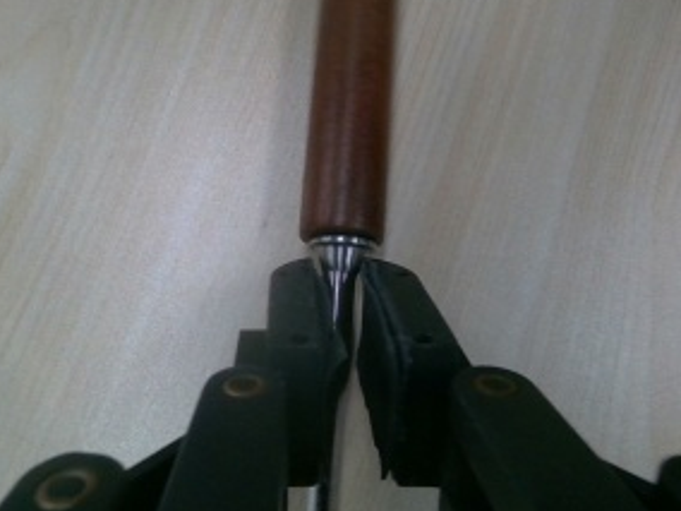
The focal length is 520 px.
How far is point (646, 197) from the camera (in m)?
0.12
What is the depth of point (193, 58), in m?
0.12
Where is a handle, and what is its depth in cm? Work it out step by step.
Location: (348, 113)
Edge pixels: (310, 110), (387, 114)
Size in the image = √((387 − 310)² + (114 − 110)²) = 77 px
Real size ≈ 1.5 cm
Distance from the camera = focal length × real size ÷ size in the image = 520 × 1.5 ÷ 77 = 10.1 cm
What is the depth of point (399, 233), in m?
0.12
